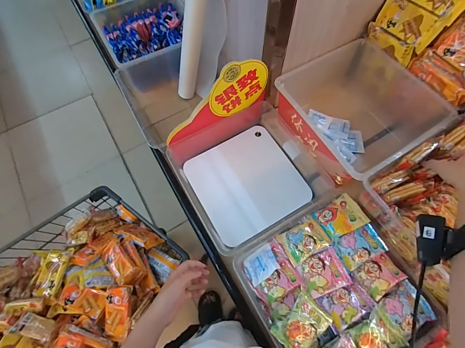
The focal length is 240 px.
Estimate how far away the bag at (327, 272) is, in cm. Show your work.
Opposite edges: (313, 254), (332, 291)
True size ~ 8.4 cm
Size in pixels = sqrt((332 - 313)**2 + (291 - 254)**2) = 42 px
Depth = focal length * true size / size in pixels = 240 * 8.4 / 42 = 48.0 cm
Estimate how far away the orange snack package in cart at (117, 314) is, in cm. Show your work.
Opposite edges: (119, 286), (117, 342)
True size ~ 13.2 cm
Size in pixels = sqrt((119 - 117)**2 + (342 - 286)**2) = 56 px
Depth = focal length * true size / size in pixels = 240 * 13.2 / 56 = 56.6 cm
